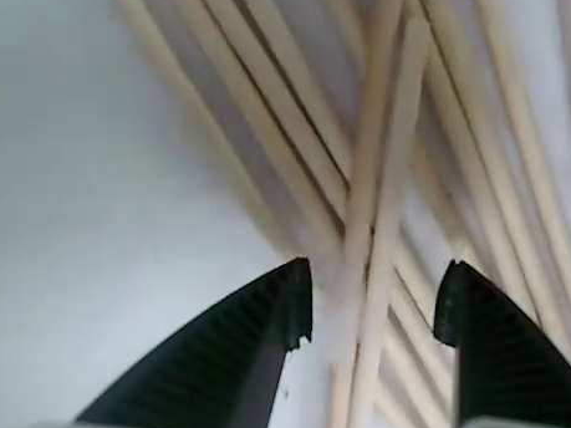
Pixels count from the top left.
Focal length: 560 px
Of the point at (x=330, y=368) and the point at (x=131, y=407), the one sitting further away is the point at (x=330, y=368).
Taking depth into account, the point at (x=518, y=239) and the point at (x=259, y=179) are 7.0 centimetres apart.
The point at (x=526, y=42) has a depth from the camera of 13.2 centimetres.
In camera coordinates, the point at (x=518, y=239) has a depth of 14.4 centimetres.
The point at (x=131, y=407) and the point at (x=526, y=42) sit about 11.7 centimetres from each other.
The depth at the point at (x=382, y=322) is 15.1 centimetres.
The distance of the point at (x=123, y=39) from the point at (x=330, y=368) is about 9.9 centimetres.
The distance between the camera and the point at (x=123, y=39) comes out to 13.1 centimetres.
